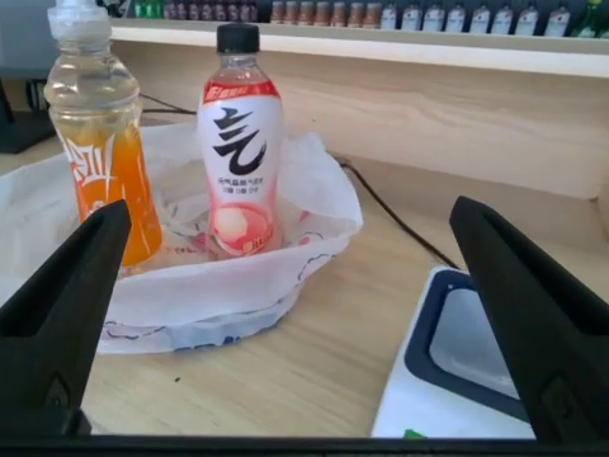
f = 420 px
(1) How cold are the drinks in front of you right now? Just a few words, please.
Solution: Can't tell from a photo.
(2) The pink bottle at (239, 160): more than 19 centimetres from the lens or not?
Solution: Yes
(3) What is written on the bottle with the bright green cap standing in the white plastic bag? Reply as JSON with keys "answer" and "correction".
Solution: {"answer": "a large black Chinese character, 气", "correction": "the cap of that bottle is black, not bright green"}
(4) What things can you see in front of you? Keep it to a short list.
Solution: Two drink bottles, white plastic bag, black cable, white-and-dark device, shelf of small bottles, wooden table
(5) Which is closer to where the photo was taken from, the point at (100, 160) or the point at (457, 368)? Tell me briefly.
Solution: the point at (457, 368)
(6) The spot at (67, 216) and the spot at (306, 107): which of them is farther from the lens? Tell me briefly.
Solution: It would be the spot at (306, 107).
